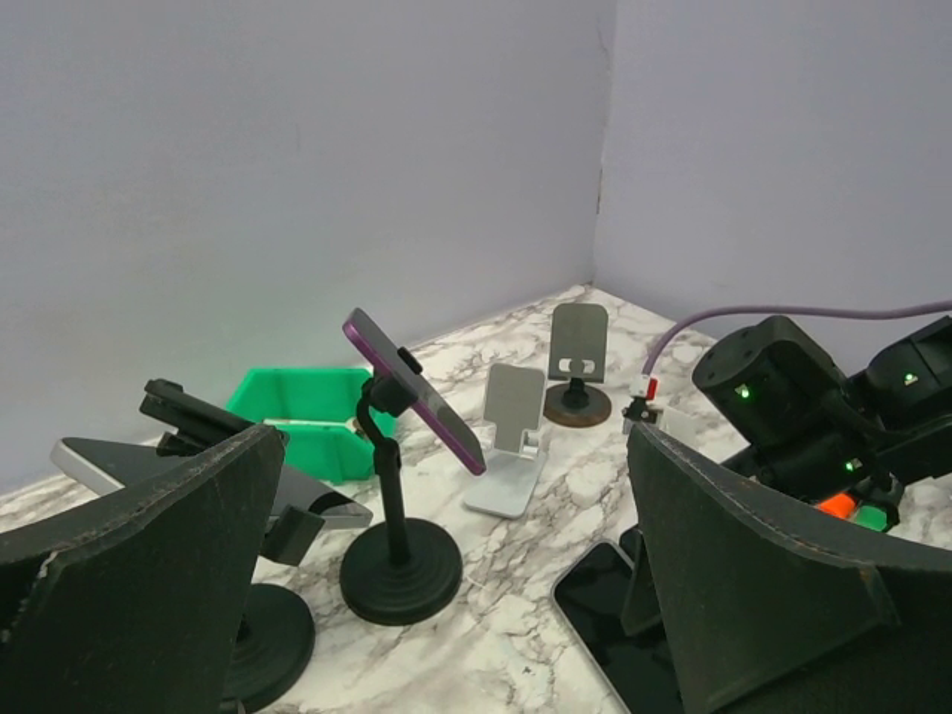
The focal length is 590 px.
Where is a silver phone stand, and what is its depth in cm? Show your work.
Position in the image: (500, 491)
Edge pixels: (498, 515), (527, 367)
Apparent size = sqrt((527 - 498)^2 + (515 - 367)^2) = 151 px
Actual size: about 15.6 cm
Distance = focal length * actual size / apparent size = 590 * 15.6 / 151 = 61.0 cm
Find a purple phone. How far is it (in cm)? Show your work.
Position in the image: (362, 330)
Edge pixels: (348, 317), (486, 469)
Apparent size = sqrt((486 - 348)^2 + (469 - 317)^2) = 205 px
Actual size: about 14.7 cm
Distance = focal length * actual size / apparent size = 590 * 14.7 / 205 = 42.3 cm
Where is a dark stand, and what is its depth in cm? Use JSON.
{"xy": [402, 568], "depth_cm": 52.2}
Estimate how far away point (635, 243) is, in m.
1.02
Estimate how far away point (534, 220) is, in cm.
97.0
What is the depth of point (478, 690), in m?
0.44
